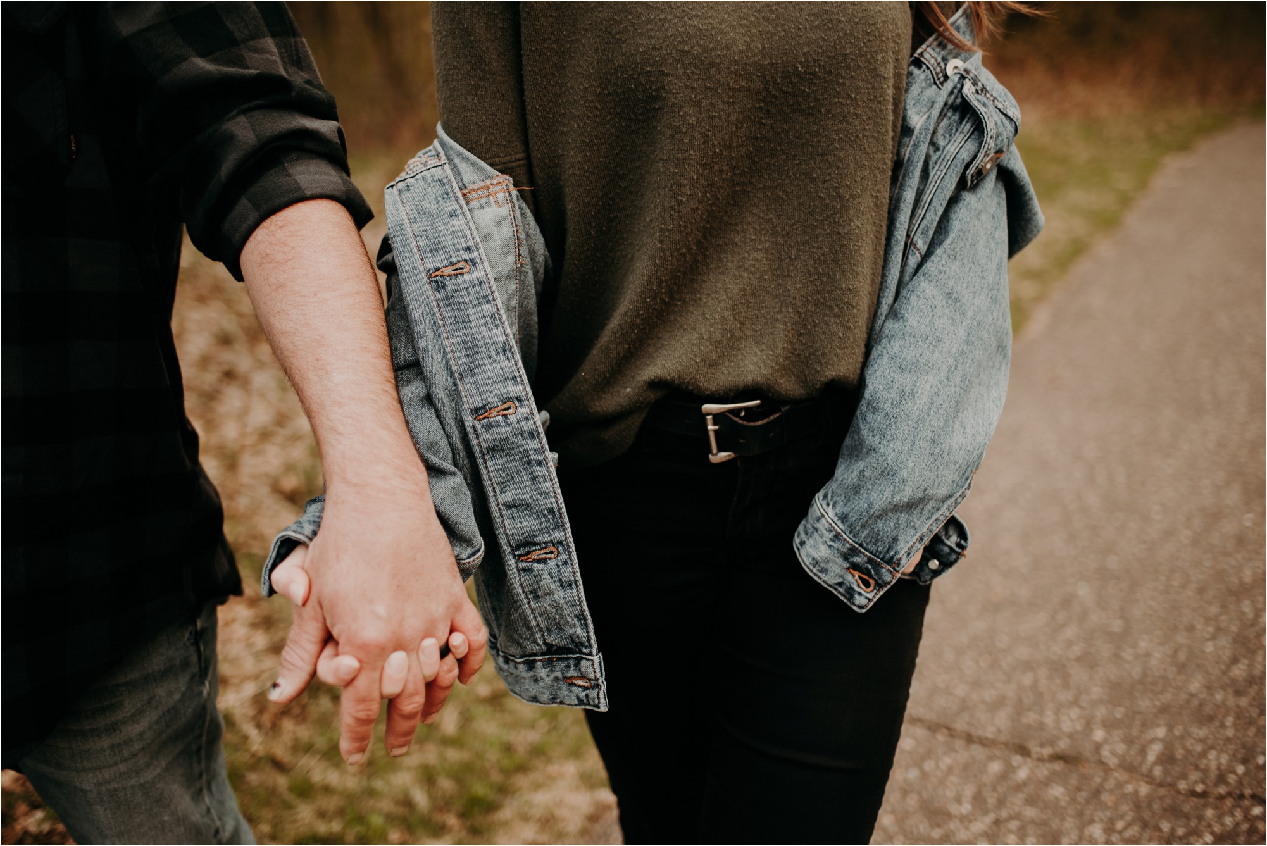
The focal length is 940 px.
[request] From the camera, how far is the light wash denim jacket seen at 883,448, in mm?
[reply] It's roughly 605 mm from the lens.
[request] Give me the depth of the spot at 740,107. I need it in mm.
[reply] Maybe 590 mm.
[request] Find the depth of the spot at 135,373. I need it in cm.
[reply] I'd estimate 60.2 cm.
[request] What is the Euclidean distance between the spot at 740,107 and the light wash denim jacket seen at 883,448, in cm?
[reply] 23.5 cm or so.
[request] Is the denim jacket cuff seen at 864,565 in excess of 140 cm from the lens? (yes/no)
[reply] no
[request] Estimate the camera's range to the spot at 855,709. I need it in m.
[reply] I'd estimate 0.648 m.
